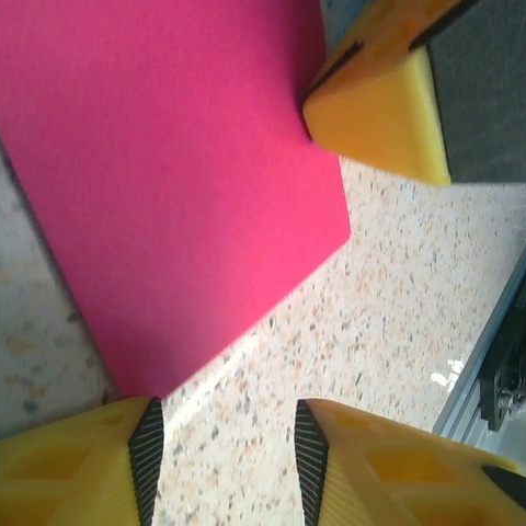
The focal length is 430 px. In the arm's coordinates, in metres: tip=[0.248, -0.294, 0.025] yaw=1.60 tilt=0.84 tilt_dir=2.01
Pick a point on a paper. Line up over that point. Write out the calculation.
Paper: pixel (146, 186)
Going straight down, the gripper lands at: (182, 395)
Offset right in the image ≈ -0.010 m
Offset up in the image ≈ 0.049 m
Image right, in the arm's axes = (cos(yaw), sin(yaw)) = (cos(1.60), sin(1.60)) = (-0.029, 1.000)
Image up, in the arm's axes = (-sin(yaw), cos(yaw)) = (-1.000, -0.029)
Move = offset right * image right + offset up * image up = -0.010 * (-0.029, 1.000) + 0.049 * (-1.000, -0.029) = (-0.049, -0.011) m
Goal = tip + move = (0.248, -0.294) + (-0.049, -0.011) = (0.199, -0.305) m
Distance to move = sqrt((-0.049)^2 + (-0.011)^2) = 0.050 m
Lined up before the move (within 0.02 m)? 0.050 >= 0.02, so no
